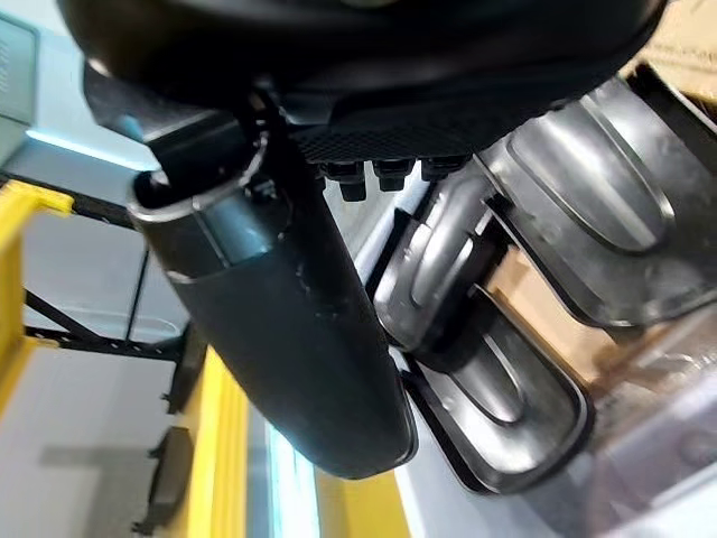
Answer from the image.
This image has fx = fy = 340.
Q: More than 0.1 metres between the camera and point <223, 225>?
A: No
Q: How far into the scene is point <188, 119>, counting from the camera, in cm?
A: 5.4 centimetres
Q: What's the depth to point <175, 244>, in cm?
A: 5.9 centimetres
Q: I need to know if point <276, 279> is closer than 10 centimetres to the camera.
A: Yes
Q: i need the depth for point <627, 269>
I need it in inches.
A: 9.3 inches
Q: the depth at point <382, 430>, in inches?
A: 3.5 inches
